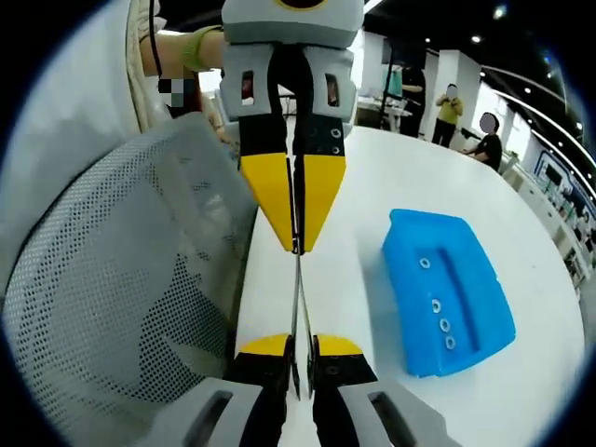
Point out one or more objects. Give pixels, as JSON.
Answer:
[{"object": "tweezers", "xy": [295, 315]}]

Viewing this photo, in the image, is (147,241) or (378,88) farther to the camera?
(378,88)

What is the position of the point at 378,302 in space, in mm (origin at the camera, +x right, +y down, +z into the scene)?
(76, 62, 175)

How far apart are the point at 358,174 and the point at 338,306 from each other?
0.27 m

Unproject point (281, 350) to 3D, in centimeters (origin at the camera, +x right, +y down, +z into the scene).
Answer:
(-0.9, 5.2, 8.1)

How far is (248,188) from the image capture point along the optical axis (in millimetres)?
265

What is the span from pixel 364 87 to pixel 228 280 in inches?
178.24

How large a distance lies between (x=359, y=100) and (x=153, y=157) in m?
2.36

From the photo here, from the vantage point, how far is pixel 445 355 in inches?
4.93

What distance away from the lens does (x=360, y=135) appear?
0.56m

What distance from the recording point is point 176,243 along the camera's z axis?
16.3cm

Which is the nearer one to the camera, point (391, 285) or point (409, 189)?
point (391, 285)

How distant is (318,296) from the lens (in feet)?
0.59

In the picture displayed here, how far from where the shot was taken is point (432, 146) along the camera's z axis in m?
0.61

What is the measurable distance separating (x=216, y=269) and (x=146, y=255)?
8.1 cm

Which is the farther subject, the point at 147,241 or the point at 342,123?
the point at 147,241

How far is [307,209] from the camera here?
0.09 meters

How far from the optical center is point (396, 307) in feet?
0.56
